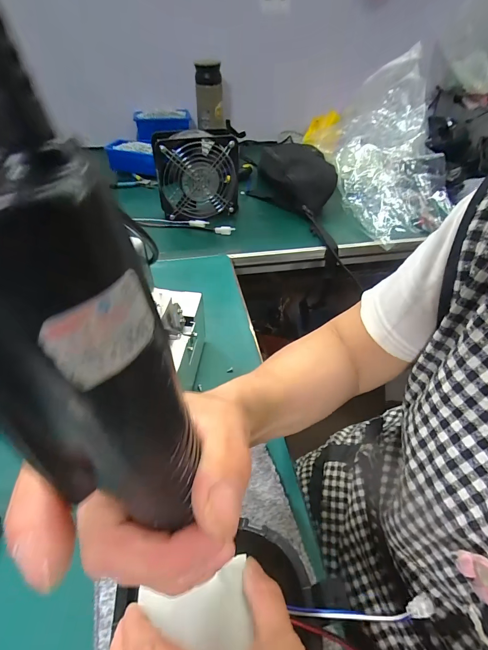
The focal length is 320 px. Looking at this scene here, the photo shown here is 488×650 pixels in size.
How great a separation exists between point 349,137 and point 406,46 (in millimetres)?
384

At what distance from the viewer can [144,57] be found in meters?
0.734

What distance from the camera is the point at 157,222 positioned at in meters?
0.621

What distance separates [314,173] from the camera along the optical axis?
659mm

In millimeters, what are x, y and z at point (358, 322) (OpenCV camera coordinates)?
(114, -2, 313)

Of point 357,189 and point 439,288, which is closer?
point 439,288

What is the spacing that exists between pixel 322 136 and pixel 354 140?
0.161 m

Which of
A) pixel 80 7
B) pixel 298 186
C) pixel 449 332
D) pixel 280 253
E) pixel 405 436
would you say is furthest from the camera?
pixel 80 7

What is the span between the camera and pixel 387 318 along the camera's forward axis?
268 millimetres

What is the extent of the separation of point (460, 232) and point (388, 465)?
24.0cm

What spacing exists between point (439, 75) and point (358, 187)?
1.795 feet

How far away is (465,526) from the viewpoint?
21.1cm

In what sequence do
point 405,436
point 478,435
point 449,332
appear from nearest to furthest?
point 478,435
point 449,332
point 405,436

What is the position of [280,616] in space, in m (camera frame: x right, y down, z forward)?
(0.020, 0.161, 0.174)

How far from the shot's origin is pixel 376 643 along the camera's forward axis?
13.22 inches

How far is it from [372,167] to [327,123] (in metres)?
0.260

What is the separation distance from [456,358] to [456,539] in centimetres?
12.6

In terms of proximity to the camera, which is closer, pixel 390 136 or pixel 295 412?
pixel 295 412

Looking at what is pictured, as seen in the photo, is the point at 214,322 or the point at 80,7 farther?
the point at 80,7

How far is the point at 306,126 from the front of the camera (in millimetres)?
1362

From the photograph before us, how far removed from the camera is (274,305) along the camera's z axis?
137.0 centimetres

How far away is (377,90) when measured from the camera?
75.9cm

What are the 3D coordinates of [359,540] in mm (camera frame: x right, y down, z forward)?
(136, 253, 371)
